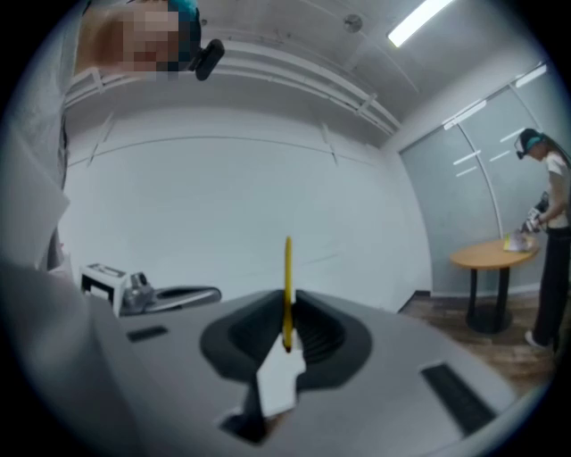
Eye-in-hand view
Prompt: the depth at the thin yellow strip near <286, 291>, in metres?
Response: about 0.104 metres

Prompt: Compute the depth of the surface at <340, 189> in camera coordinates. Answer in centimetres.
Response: about 128.4 centimetres

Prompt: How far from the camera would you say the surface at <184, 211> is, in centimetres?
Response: about 72.7 centimetres

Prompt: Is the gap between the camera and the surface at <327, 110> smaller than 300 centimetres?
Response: yes

